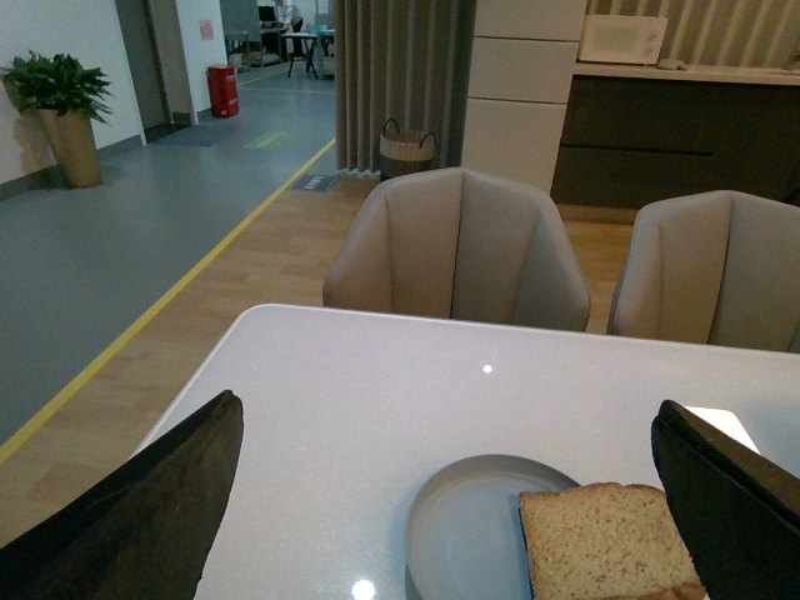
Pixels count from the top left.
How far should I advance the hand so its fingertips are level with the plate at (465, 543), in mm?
Approximately 208 millimetres
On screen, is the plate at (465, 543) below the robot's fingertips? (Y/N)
Y
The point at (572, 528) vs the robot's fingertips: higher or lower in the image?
Lower
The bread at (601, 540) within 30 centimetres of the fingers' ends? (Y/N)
N
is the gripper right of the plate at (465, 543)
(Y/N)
N
